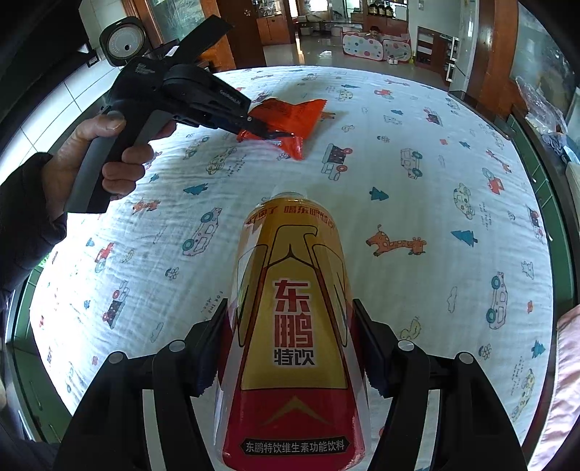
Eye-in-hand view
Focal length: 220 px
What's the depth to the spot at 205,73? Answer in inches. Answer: About 5.0in
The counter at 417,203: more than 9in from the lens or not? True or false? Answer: False
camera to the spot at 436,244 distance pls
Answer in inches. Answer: About 6.5in
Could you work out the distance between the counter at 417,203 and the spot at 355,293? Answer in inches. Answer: About 4.3in
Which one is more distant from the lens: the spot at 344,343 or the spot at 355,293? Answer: The spot at 355,293
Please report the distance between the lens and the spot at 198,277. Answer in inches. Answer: About 7.2in
